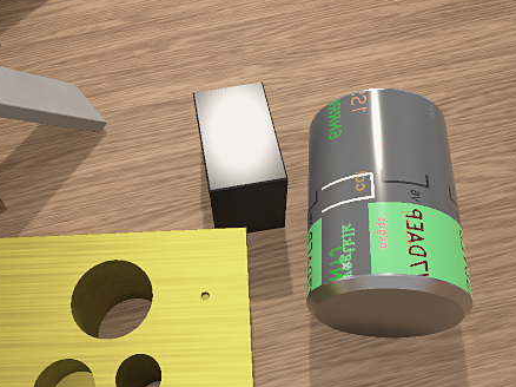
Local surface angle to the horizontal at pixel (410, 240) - 6°
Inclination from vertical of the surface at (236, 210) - 0°
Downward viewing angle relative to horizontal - 59°
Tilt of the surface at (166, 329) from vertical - 90°
